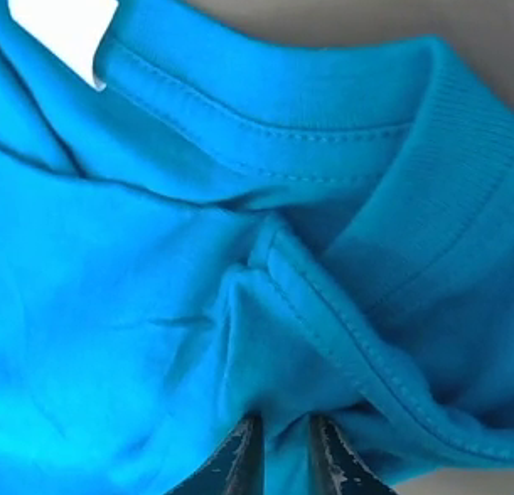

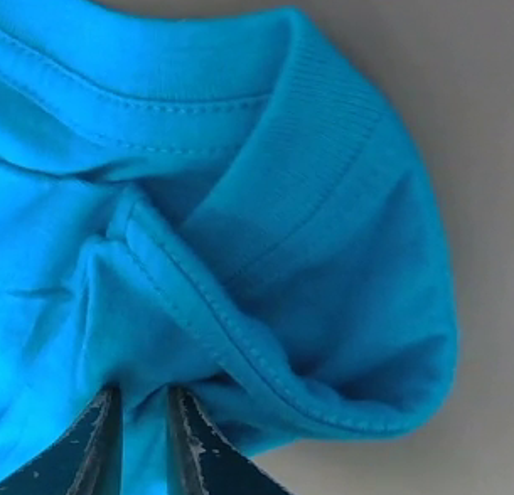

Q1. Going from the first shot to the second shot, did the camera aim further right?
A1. yes

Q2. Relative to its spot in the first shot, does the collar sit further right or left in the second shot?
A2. left

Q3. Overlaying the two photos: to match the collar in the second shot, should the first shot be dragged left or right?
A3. left

